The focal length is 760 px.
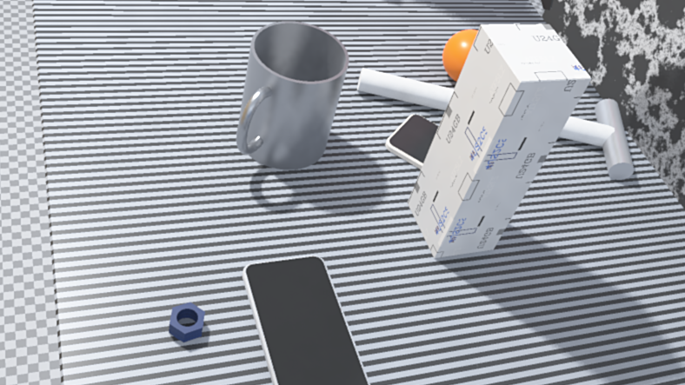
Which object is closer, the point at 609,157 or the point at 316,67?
the point at 316,67

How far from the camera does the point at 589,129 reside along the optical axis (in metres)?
0.856

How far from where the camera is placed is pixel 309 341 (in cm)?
60.8

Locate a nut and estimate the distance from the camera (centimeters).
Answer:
[186, 313], 60.4 centimeters

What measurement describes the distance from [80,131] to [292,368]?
0.315 meters

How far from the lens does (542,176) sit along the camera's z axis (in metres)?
0.819

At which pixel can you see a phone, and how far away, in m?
(307, 341), 0.609 m

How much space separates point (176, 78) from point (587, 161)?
46.1cm

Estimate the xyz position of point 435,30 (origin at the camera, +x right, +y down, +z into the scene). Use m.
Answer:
(0.118, -0.206, 0.967)

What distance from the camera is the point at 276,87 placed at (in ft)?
2.207

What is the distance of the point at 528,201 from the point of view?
31.05 inches

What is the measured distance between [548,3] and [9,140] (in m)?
1.254

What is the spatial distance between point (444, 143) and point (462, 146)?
0.030 m

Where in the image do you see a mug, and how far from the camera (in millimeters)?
(288, 102), 682 millimeters

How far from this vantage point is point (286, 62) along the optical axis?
29.77 inches

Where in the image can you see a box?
[495,136]

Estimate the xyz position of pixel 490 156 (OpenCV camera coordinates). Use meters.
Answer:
(0.120, -0.029, 0.613)

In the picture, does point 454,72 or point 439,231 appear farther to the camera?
point 454,72

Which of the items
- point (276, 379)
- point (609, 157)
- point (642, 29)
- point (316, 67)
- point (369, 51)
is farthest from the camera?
point (642, 29)

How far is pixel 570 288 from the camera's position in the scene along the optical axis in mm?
719

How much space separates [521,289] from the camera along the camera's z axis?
0.704 m
